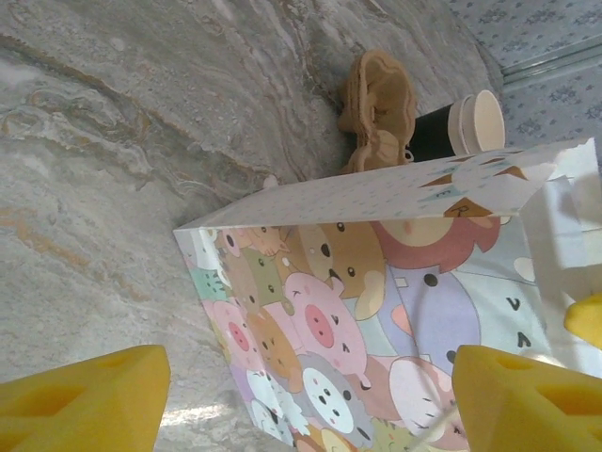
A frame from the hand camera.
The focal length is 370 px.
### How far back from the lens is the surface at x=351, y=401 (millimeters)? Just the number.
213

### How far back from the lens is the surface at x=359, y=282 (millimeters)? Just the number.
180

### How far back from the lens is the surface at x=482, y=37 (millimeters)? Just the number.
765

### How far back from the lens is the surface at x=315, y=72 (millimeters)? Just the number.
434

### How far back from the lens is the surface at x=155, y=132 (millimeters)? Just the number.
308

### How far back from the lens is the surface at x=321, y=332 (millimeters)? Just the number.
214

